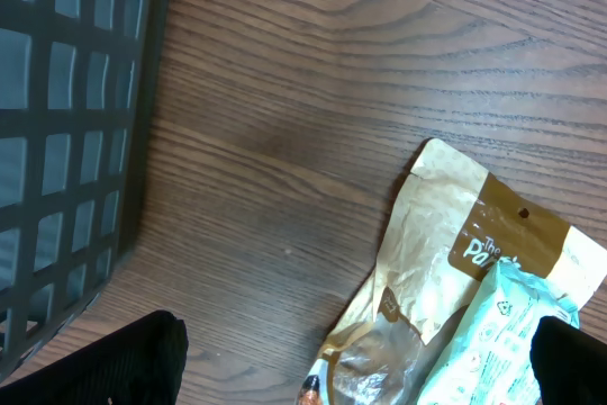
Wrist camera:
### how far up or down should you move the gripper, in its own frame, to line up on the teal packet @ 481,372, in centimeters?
11.2 centimeters down

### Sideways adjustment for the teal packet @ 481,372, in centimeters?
7.6 centimeters to the right

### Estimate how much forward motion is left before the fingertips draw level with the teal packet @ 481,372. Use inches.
~3.1 inches

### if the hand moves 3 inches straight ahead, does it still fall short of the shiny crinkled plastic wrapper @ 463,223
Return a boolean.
true

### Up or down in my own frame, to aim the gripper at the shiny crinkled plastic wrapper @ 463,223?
down

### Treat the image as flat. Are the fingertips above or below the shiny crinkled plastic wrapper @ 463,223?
below

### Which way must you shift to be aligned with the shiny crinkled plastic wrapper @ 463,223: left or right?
right

